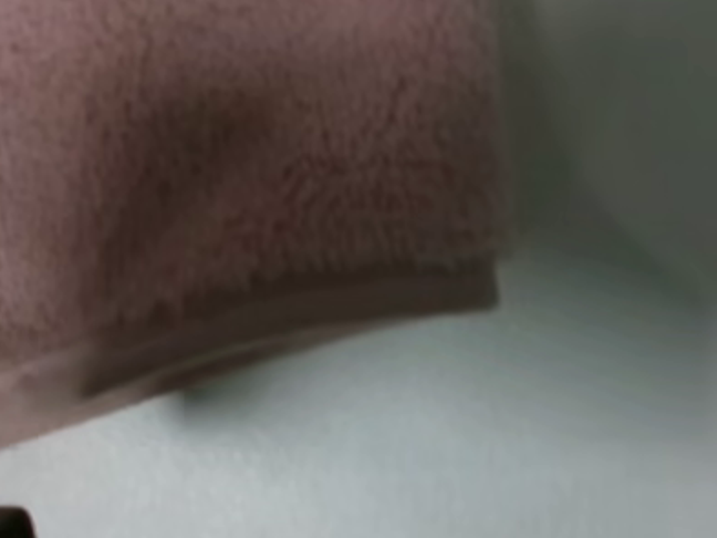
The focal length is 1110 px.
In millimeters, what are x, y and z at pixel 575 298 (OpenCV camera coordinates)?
(28, 4, 143)

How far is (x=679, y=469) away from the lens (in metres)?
0.147

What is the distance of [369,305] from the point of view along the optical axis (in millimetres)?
133

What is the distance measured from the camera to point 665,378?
0.471 ft

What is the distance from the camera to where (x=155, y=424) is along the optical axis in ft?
0.500

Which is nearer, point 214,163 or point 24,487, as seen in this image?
point 214,163

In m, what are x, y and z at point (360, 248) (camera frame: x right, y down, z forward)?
(0.000, -0.002, 0.132)

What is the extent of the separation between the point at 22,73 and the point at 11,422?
4.5 centimetres

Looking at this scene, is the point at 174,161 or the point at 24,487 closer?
the point at 174,161

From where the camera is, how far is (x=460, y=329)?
0.475 feet

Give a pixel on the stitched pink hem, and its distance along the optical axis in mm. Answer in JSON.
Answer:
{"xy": [292, 307], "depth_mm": 133}

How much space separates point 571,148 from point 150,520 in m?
0.077

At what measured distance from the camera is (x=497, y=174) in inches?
5.29

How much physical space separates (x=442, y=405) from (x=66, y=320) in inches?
1.95

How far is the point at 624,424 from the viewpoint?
0.478 feet

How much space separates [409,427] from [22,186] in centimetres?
5.8

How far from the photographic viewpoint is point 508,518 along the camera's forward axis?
0.151 meters
